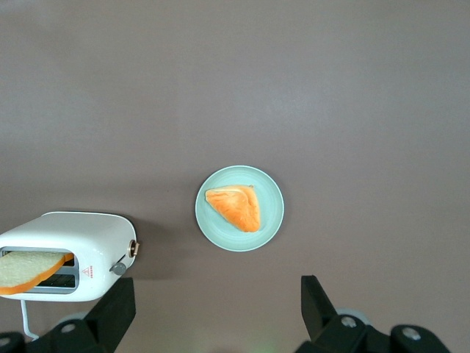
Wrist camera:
Where in the image do you see a toaster, and how far from the camera (in cm)? (Use 'not visible' if it's out of view.)
x=70, y=243, 50.4 centimeters
Can the camera see the plate right now? Reply YES or NO.
YES
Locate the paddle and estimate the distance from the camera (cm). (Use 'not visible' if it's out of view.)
not visible
